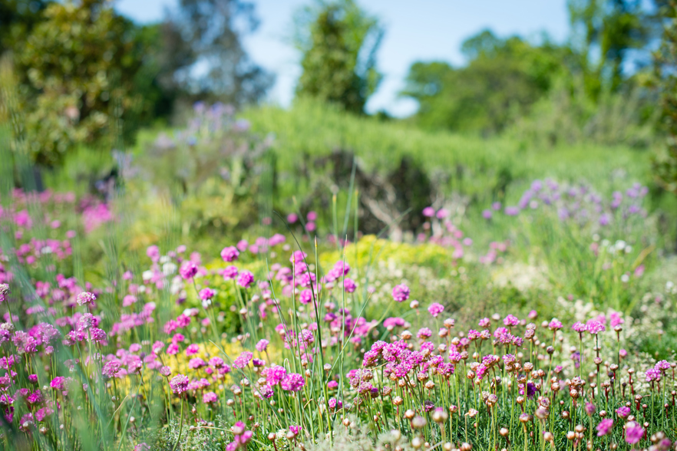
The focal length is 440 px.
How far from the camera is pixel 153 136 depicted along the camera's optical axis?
876 centimetres

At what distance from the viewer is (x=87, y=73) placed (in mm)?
8805

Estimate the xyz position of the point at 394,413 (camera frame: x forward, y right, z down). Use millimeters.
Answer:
(1879, 242, 810)

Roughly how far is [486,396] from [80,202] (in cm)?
788

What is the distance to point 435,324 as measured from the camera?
8.79 ft

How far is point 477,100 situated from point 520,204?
3829cm

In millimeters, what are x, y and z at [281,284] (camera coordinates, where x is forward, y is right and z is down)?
(2717, -355, 370)

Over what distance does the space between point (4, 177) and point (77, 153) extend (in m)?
8.72

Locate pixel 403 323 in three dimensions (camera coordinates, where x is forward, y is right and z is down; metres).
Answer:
(2.14, 0.32, 0.48)

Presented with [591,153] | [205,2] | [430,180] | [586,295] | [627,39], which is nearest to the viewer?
[586,295]

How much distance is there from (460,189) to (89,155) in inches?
273

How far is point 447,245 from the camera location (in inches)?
193

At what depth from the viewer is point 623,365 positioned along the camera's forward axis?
244 centimetres

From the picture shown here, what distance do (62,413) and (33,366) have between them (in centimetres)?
29

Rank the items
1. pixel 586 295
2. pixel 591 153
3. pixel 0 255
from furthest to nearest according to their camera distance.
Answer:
pixel 591 153 > pixel 586 295 > pixel 0 255

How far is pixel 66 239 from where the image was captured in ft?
15.5

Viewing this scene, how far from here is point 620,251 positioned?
3.68 m

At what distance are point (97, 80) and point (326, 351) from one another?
8.58 m

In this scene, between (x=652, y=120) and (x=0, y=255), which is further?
(x=652, y=120)

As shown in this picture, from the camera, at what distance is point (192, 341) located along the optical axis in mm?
2490

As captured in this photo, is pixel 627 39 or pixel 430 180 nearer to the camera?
pixel 430 180

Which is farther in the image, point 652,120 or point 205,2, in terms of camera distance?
point 205,2

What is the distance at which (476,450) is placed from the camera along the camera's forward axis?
67.0 inches
